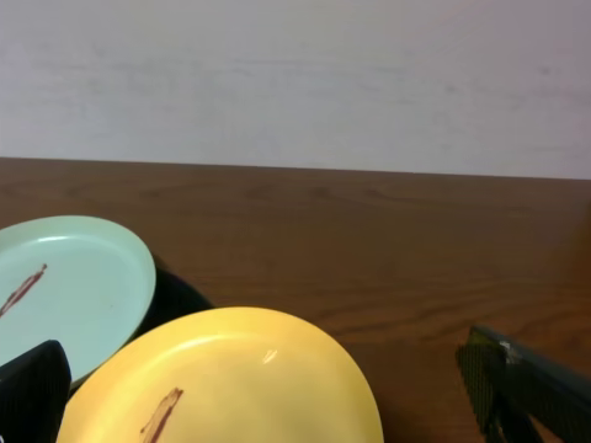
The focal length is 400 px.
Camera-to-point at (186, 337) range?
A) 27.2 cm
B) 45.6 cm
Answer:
A) 27.2 cm
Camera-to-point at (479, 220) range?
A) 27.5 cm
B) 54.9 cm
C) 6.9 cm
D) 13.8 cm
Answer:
B) 54.9 cm
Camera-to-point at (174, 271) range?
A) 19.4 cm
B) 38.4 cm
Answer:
B) 38.4 cm
